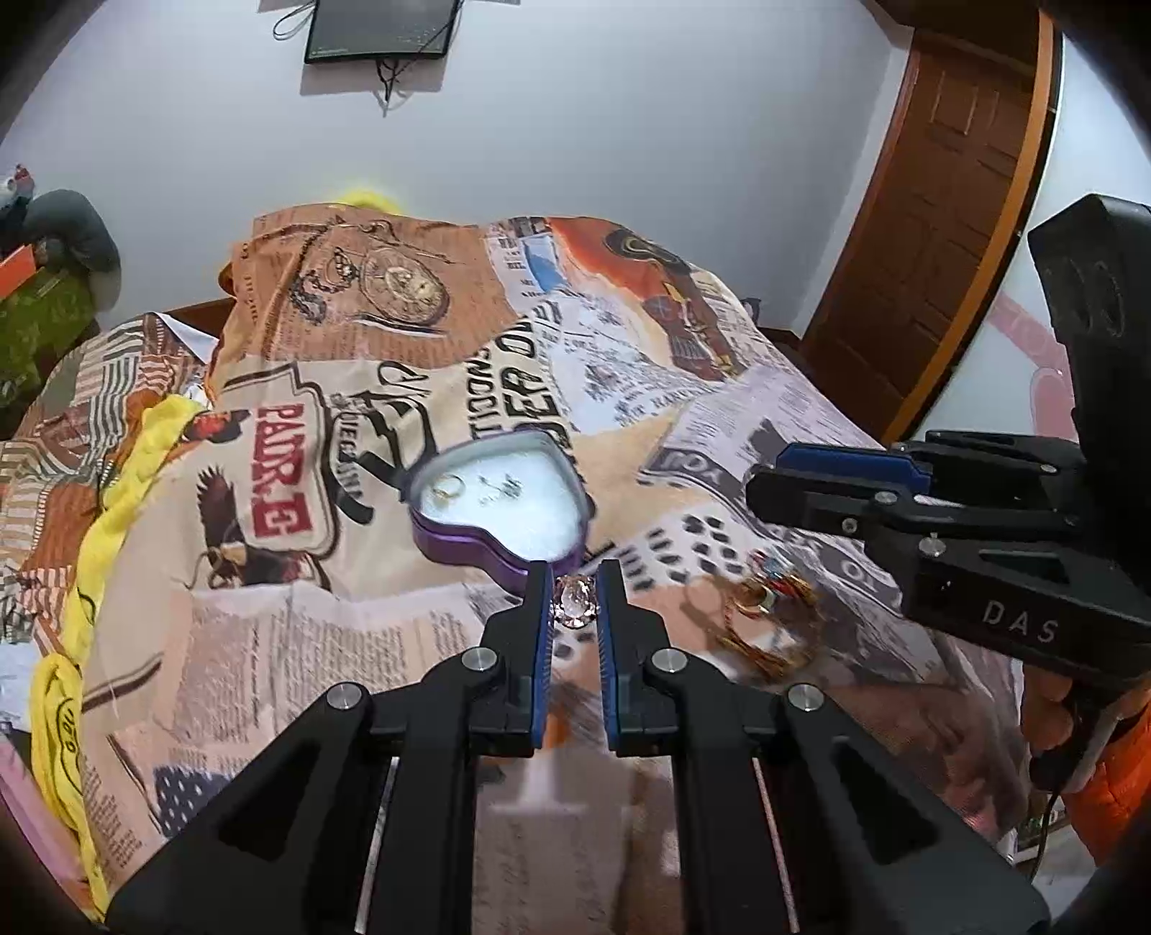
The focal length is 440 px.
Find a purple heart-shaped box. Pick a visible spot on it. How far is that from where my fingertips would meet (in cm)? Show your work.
Where the fingertips would meet: pixel (576, 578), depth: about 13.1 cm
Purple heart-shaped box: pixel (449, 544), depth: about 22.1 cm
Forward = object depth - fingertip depth = 22.1 - 13.1 = 9.0 cm
Right of the fingertips: about -6.6 cm
Down from the fingertips: about 0.7 cm
Distance = sqrt(forward^2 + right^2 + down^2) = sqrt(9.0^2 + (-6.6)^2 + 0.7^2) = 11.2 cm
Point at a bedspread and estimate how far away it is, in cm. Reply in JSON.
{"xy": [270, 572], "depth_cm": 19.1}
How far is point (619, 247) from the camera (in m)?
0.689
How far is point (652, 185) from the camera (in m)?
1.333
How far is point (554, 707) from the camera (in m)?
0.181
